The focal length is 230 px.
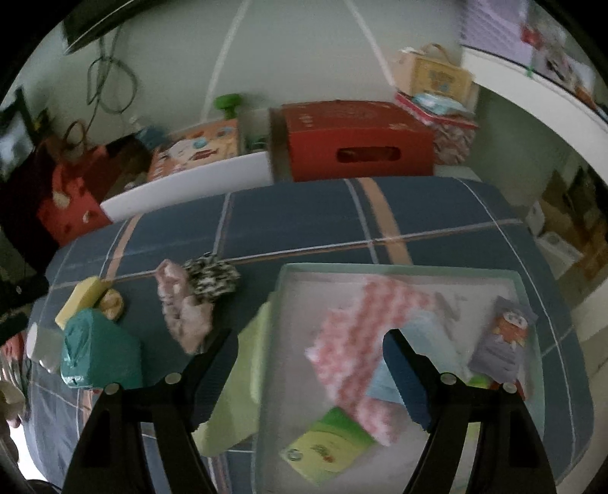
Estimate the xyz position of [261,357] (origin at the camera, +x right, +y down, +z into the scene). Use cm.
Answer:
(-4.1, 7.8, 19.3)

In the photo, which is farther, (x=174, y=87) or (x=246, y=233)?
(x=174, y=87)

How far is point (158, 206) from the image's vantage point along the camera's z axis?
0.404m

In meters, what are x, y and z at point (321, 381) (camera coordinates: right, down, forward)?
(0.012, 0.099, 0.189)

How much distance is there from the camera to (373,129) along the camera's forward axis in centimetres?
41.6

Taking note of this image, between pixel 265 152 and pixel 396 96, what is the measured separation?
49.0cm

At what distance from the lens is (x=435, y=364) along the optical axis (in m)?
0.153

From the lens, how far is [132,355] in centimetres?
19.8

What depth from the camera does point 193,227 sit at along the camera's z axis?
332 mm

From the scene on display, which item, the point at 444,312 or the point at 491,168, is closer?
the point at 444,312

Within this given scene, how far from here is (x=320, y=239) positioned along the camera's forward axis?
30.0 centimetres

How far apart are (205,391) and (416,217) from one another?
0.335m

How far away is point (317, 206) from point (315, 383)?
243 millimetres

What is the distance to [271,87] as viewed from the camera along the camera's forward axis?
0.508m

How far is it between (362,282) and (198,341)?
17.7 cm

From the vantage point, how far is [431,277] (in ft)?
0.781

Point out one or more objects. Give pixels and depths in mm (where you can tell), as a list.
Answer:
- sponge (78, 300)
- tray (403, 268): 229 mm
- tissue pack (327, 448): 145 mm
- towel (357, 334): 176 mm
- snack packet (502, 342): 174 mm
- pouch (99, 353)

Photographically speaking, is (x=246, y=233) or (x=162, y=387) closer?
(x=162, y=387)
